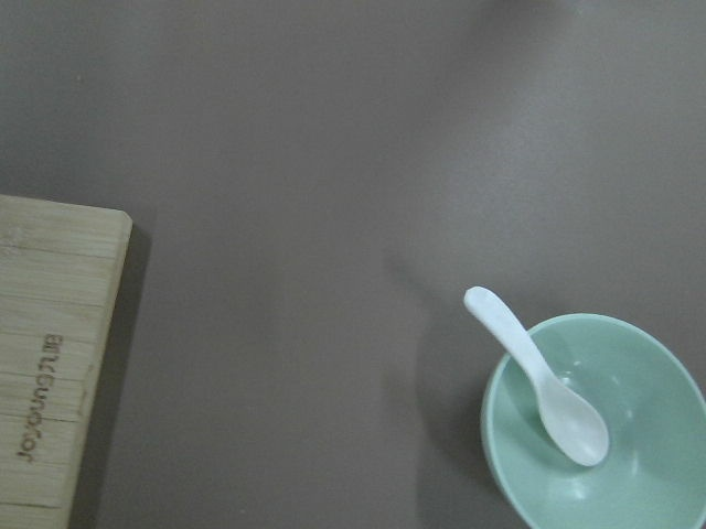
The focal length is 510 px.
- range to the spot at pixel (36,115) (centimetres): 36.3
- the spot at pixel (201,198) distance from viewpoint (centimetres): 35.7
- the spot at pixel (348,495) distance to camera (centimetres): 30.9
- distance from camera to the spot at pixel (196,214) (centimetres): 35.3
- camera depth of the spot at pixel (77,240) (centimetres): 32.3
- camera depth of the spot at pixel (230,276) (centimetres): 34.3
